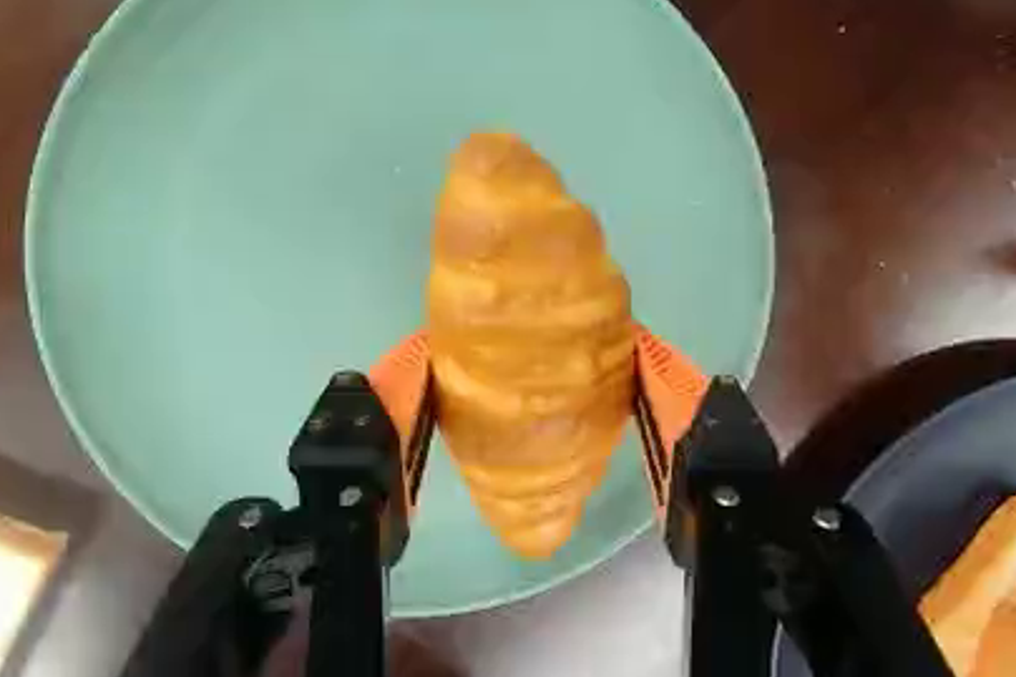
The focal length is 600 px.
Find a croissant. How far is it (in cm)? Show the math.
Pixel: (529, 323)
Endpoints: (432, 351), (633, 336)
Size in pixels = √((633 - 432)² + (351 - 336)²) = 202 px
Real size ≈ 5.5 cm
Depth = focal length × real size / size in pixels = 600 × 5.5 / 202 = 16.3 cm
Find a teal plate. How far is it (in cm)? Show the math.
Pixel: (250, 134)
Endpoints: (29, 286), (723, 78)
Size in pixels = √((723 - 29)² + (286 - 78)²) = 724 px
Real size ≈ 24.1 cm
Depth = focal length × real size / size in pixels = 600 × 24.1 / 724 = 20.0 cm
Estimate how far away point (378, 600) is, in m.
0.104
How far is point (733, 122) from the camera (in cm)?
21.1
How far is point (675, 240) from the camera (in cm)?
21.8
